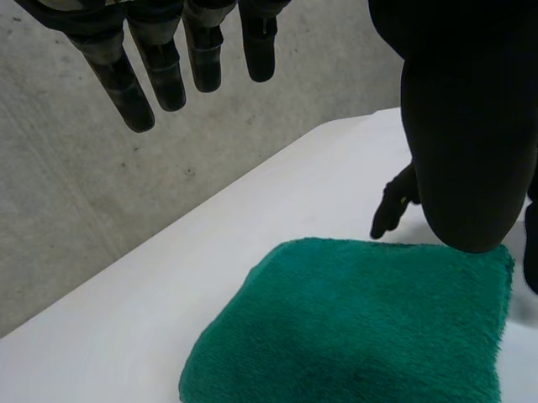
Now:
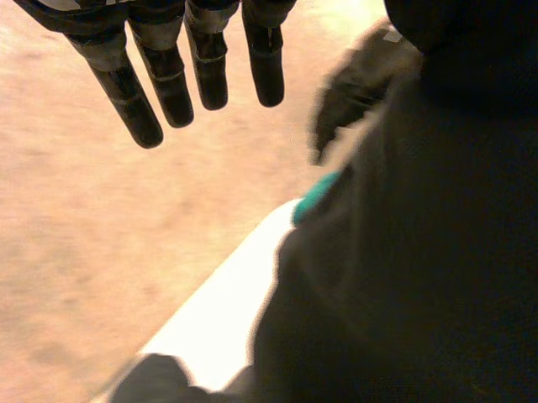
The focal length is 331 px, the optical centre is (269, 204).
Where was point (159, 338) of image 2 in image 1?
[191, 214]
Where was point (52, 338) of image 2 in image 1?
[106, 192]
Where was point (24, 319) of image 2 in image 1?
[86, 171]
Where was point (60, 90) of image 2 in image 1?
out of view
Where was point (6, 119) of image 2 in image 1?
out of view
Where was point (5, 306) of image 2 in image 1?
[72, 157]
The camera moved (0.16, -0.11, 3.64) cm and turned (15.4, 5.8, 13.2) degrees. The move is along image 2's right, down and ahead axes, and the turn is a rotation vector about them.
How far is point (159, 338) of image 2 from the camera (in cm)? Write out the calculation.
Same point in image 1: (191, 214)
Lens distortion: small
Without the rotation = (191, 214) rotated by (-15.4, -5.8, -13.2) degrees = (165, 331)
Parallax in y = 331 − 338 = -7 px, too small to triangulate
Depth by eye ≈ 60.3 cm
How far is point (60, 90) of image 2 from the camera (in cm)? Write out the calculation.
Same point in image 1: out of view, so can't triangulate
Depth by eye ≈ 63.7 cm
